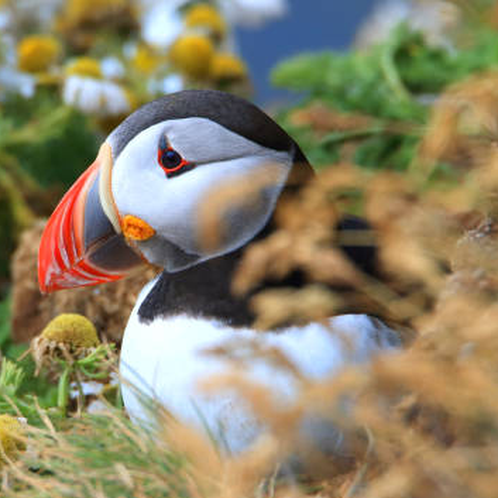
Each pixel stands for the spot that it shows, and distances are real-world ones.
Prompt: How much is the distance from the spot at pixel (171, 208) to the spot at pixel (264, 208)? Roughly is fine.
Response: 3 centimeters

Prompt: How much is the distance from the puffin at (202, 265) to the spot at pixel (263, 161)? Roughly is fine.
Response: 4 centimeters

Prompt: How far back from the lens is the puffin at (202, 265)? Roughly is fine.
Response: 41 centimeters

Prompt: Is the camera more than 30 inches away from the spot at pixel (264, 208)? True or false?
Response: false

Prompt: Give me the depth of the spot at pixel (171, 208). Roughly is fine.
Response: 41 centimeters

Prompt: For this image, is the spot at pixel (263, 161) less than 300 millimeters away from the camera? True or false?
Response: false

